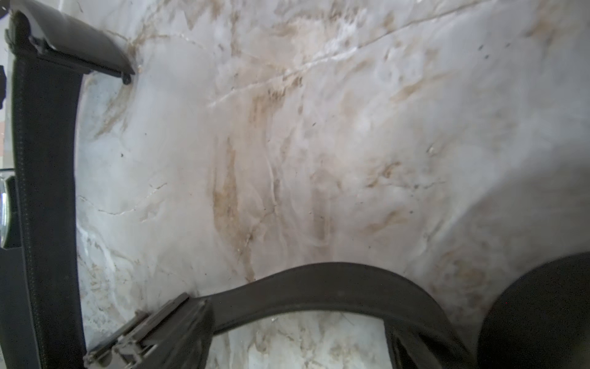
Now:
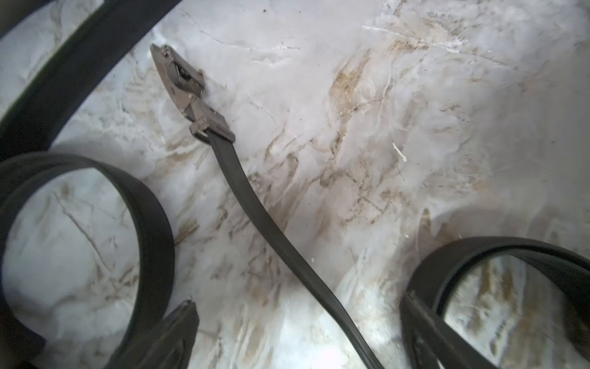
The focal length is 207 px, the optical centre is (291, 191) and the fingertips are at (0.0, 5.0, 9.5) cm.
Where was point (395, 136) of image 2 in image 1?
[314, 260]
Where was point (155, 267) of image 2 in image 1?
out of view
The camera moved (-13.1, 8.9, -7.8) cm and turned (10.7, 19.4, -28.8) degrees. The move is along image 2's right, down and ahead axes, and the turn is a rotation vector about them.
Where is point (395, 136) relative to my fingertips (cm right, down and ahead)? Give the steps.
In image 1: (314, 260)
Lens distortion: small
Corrected for the turn = (314, 260) rotated by (-10.7, -19.4, 28.8) degrees = (192, 294)
Shift in x = 192 - 395 = -203 px
Pixels from centre = 192 - 291 = -99 px
Depth = (focal length * move right - pixels from centre * move ahead) / shift = (207 * (-13.1) - (-99) * (-7.8)) / (-203) = (-2711.7 - 772.2) / (-203) = -3483.9 / (-203) = 17.2 cm
Right of the camera ≈ 8.7 cm
Down from the camera ≈ -4.2 cm
Offset = (right, down, depth) - fingertips = (8.7, -4.2, 17.2) - (0.0, 5.0, 9.5) = (8.7, -9.2, 7.7) cm
If I closed now, would that point be between the fingertips? no
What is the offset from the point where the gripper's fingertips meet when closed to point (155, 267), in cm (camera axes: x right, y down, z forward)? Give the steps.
In image 1: out of view, so can't triangulate
Estimated depth ≈ 14.4 cm
Right of the camera ≈ -9.5 cm
Down from the camera ≈ 4.9 cm
Offset = (right, down, depth) - fingertips = (-9.5, 4.9, 14.4) - (0.0, 5.0, 9.5) = (-9.5, -0.1, 4.9) cm
If I closed now, would that point be between the fingertips? no
